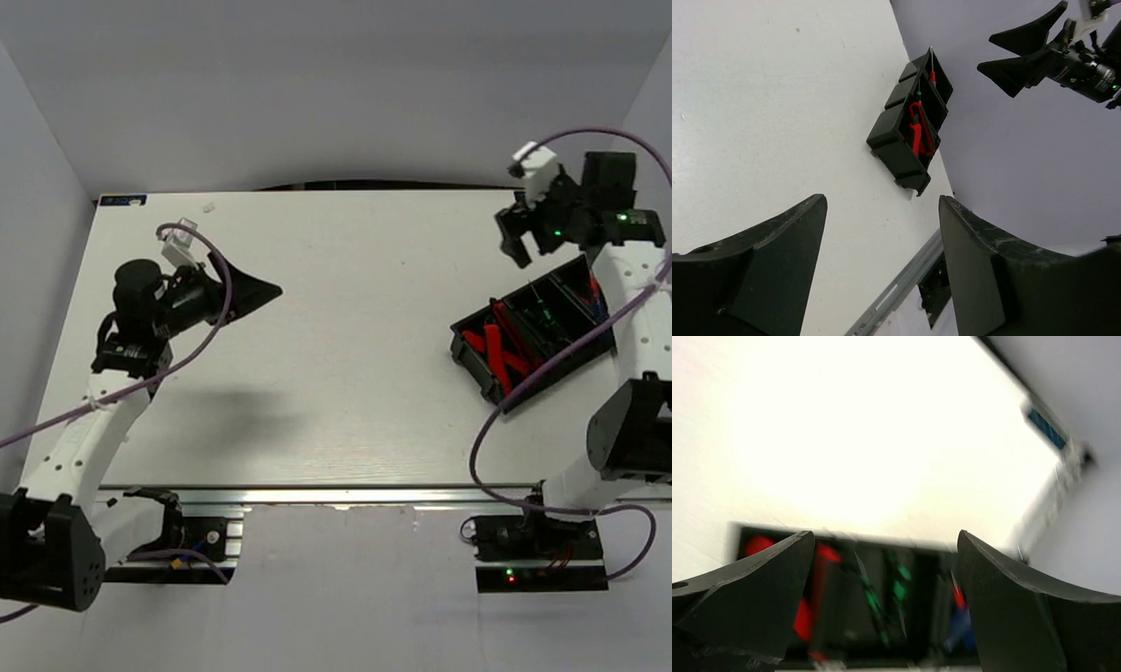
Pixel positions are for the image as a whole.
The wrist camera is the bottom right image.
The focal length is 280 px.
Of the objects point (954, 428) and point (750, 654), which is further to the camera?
point (954, 428)

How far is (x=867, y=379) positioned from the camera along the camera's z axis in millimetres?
389

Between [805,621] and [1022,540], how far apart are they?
0.354 meters

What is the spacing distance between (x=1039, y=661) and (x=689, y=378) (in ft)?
1.452

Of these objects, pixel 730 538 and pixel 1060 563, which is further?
pixel 1060 563

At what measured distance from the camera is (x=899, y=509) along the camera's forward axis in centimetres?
40.2

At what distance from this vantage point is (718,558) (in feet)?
1.127

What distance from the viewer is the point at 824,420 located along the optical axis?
1.230 ft

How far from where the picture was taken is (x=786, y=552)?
115mm

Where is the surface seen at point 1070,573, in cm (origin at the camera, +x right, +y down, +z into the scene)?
(25.0, 9.5, 39.3)

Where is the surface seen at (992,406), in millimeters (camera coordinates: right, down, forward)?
(153, -163, 439)

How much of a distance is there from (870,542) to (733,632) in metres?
0.235

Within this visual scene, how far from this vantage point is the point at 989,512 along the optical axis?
0.439m

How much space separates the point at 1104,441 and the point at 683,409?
2.044 ft

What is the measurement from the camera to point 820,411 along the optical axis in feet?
1.227

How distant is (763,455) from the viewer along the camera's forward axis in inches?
14.03

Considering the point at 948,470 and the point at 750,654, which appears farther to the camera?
the point at 948,470
